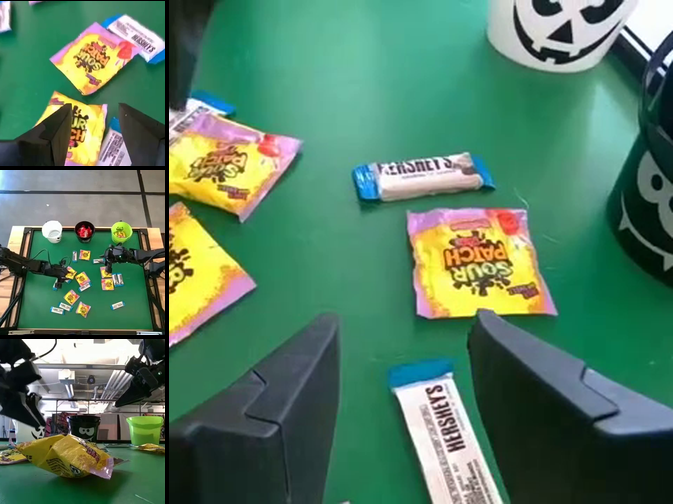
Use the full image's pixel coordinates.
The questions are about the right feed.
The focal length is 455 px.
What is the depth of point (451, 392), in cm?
21.8
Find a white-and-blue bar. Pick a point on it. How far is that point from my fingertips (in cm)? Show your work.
Where the fingertips would meet: at (411, 329), depth: about 10.9 cm
White-and-blue bar: at (438, 434), depth: about 20.6 cm
Forward = object depth - fingertip depth = 20.6 - 10.9 = 9.7 cm
Right of the fingertips: about 2.2 cm
Down from the fingertips: about 6.4 cm
Distance = sqrt(forward^2 + right^2 + down^2) = sqrt(9.7^2 + 2.2^2 + 6.4^2) = 11.8 cm
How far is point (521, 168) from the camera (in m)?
0.324
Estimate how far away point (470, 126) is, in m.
0.349
